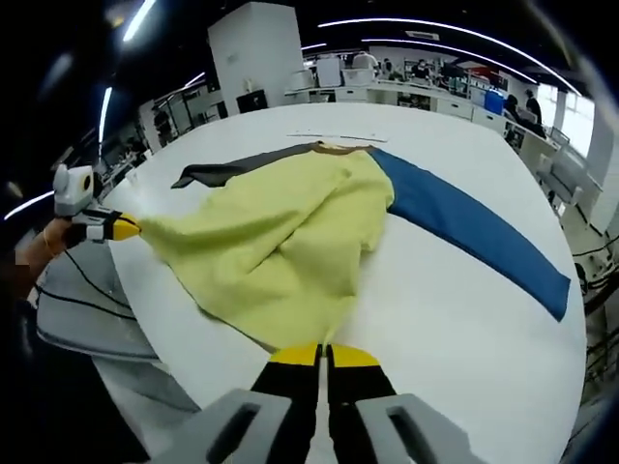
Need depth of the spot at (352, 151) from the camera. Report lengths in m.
around 0.383 m
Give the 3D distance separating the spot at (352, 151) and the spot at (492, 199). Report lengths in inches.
around 11.4 in
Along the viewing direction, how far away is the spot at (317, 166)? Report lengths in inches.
around 14.0 in
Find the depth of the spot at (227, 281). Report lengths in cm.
around 19.2 cm
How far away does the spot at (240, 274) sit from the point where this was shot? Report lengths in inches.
around 8.0 in
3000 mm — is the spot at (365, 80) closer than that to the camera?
yes
